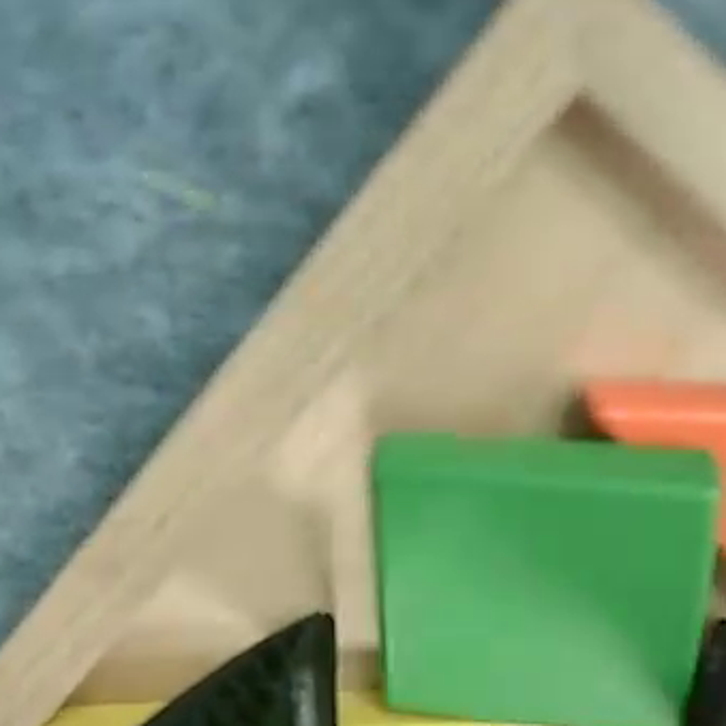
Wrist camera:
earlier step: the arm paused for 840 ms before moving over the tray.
camera to the square wooden tray at pixel column 326, row 341 distance pls
Report lengths in centimeters.

10.4

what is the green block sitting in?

it's in the pale wooden tray.

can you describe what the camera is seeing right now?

it's a close-up of a pale wooden tray with raised edges, sitting on a mottled blue surface. a green block stands out in the tray, with part of an orange piece behind it and some yellow along the bottom. dark gripper-like tips poke in from the bottom and the right edge.

Could you tell me whether the green square block at pixel column 536, row 564 would fit into a gap 2 centimeters wide? Write 1 for yes and 0 for no.

0

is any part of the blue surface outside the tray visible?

yes, you can see a mottled blue surface outside it.

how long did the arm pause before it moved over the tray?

it paused for 840 ms.

